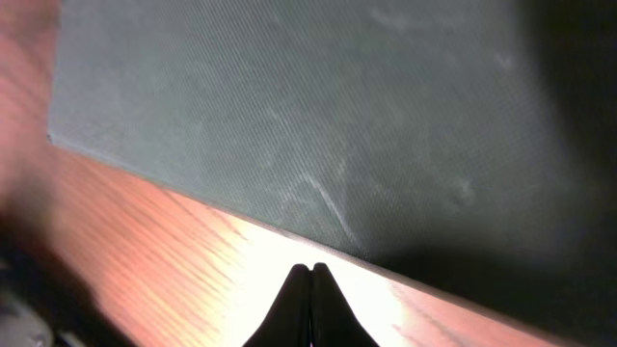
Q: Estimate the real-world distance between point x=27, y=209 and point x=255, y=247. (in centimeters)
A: Just about 22.8 cm.
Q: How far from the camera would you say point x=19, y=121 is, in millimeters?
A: Roughly 264 mm from the viewpoint.
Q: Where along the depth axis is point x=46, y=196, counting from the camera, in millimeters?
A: About 254 mm from the camera.
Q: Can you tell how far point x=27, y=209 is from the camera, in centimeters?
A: Somewhere near 26.6 cm.
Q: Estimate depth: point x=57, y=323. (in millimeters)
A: 219 mm from the camera.
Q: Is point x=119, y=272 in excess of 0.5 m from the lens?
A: No.
